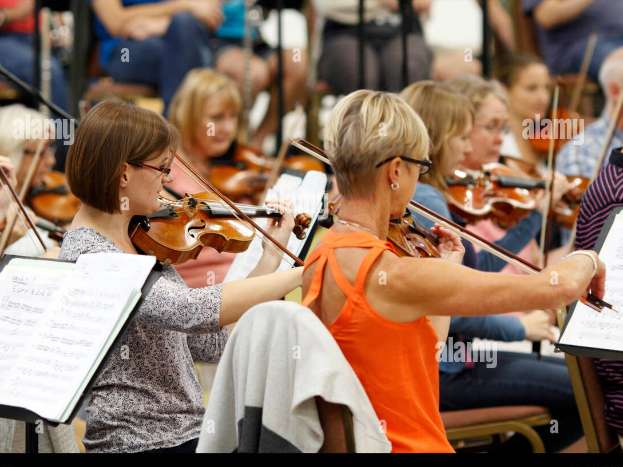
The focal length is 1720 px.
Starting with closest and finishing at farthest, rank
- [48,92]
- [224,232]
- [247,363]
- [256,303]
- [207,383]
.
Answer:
[247,363] → [256,303] → [224,232] → [207,383] → [48,92]

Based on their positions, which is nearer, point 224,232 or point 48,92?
point 224,232

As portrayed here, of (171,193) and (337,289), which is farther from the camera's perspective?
(171,193)

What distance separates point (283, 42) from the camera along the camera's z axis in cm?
1001

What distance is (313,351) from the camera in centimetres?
247

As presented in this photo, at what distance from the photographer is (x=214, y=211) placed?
4.04 metres

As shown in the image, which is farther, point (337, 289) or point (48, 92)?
point (48, 92)

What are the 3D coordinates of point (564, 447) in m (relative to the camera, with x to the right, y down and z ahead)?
(0.71, 0.60, 4.84)

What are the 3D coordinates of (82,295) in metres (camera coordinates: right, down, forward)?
(-0.37, 0.10, 2.80)

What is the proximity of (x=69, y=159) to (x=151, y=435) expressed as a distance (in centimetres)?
56

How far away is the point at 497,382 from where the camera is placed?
14.9 feet

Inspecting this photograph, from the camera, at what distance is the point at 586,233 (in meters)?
4.28

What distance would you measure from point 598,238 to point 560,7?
5244 mm

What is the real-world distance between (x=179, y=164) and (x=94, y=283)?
3.34 ft

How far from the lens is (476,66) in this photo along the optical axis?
9100 millimetres

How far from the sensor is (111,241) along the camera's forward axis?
3286mm

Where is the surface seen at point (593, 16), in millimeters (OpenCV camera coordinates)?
(1424, -1095, 8682)

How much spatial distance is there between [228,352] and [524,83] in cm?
522

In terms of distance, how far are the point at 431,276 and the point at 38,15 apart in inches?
175

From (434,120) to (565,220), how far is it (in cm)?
147

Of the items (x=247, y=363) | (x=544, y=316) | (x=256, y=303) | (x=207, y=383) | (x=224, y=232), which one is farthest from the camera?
(x=207, y=383)

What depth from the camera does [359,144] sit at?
2.93 m

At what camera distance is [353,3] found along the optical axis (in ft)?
28.1
